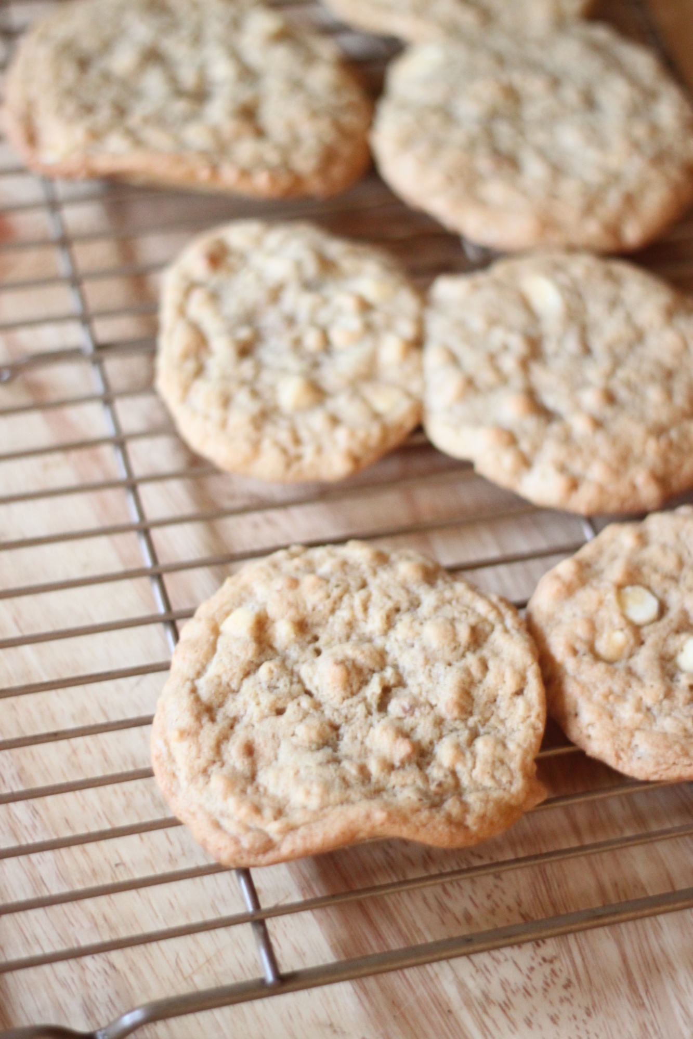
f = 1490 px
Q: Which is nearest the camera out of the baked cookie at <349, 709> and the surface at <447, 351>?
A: The baked cookie at <349, 709>
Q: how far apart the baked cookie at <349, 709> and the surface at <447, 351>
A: Approximately 9.5 centimetres
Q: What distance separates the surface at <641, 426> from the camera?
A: Approximately 33.8 centimetres
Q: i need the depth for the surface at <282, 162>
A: Approximately 37.7 centimetres
